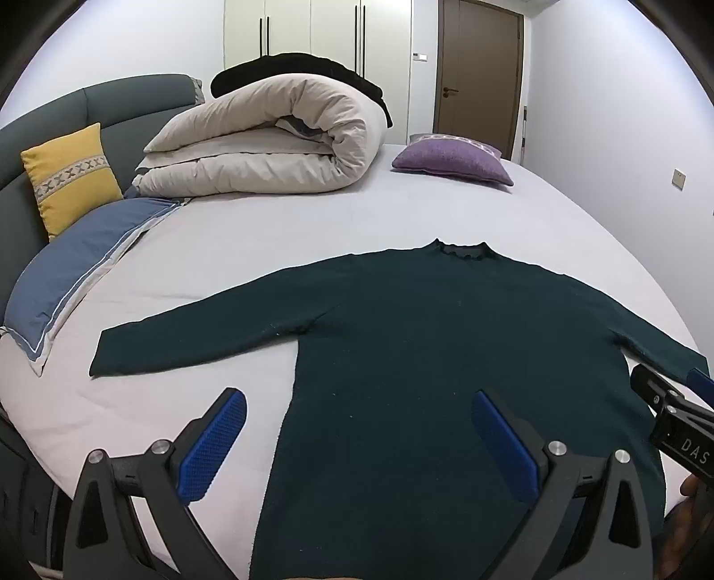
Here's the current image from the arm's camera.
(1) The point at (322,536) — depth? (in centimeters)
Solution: Approximately 15.2cm
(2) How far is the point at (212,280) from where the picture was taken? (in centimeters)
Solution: Approximately 41.3cm
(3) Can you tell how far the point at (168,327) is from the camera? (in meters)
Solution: Approximately 0.326m
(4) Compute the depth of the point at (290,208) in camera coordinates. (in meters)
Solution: Approximately 0.608m
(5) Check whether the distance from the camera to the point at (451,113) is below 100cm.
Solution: Nope
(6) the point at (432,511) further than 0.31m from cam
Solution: Nope
